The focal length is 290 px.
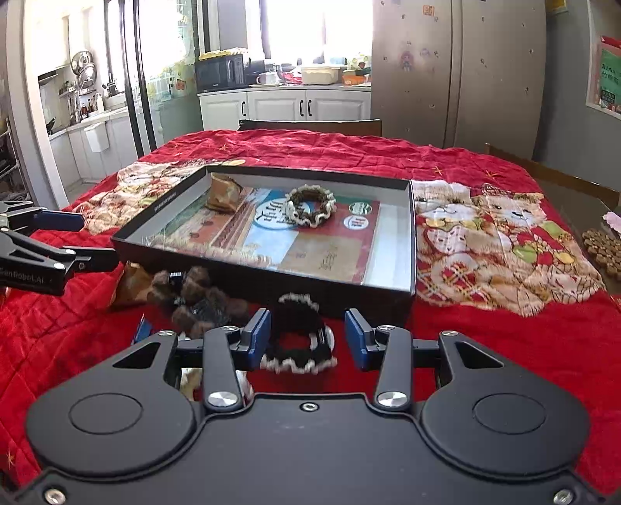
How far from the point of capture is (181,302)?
0.222 meters

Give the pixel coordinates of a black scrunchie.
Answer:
(297, 342)

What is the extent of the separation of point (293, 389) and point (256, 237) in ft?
0.609

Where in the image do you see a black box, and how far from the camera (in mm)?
(341, 289), 211 mm

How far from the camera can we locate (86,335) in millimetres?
208

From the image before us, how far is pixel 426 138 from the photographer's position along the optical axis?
1299mm

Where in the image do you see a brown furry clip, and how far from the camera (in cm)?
[194,299], 21.6 cm

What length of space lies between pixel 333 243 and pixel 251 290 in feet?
0.360

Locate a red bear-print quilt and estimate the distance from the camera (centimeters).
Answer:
(486,162), 52.4 centimeters

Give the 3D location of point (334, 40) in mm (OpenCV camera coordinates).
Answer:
(200, -1559, 1817)

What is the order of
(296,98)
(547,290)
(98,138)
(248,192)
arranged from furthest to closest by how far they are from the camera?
(98,138), (296,98), (248,192), (547,290)

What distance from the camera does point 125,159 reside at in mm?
2286

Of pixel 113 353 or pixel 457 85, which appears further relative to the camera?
pixel 457 85

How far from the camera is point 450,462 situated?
1.38 inches

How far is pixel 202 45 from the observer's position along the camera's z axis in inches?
75.21

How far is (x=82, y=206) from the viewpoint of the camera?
0.433m

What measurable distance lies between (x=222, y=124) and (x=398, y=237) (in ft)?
6.851

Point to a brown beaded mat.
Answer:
[603, 248]

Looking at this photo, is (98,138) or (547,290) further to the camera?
(98,138)

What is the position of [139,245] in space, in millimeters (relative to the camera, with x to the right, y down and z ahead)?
(-171, 1, 259)

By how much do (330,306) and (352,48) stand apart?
2.210m

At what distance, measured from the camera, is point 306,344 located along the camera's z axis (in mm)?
207
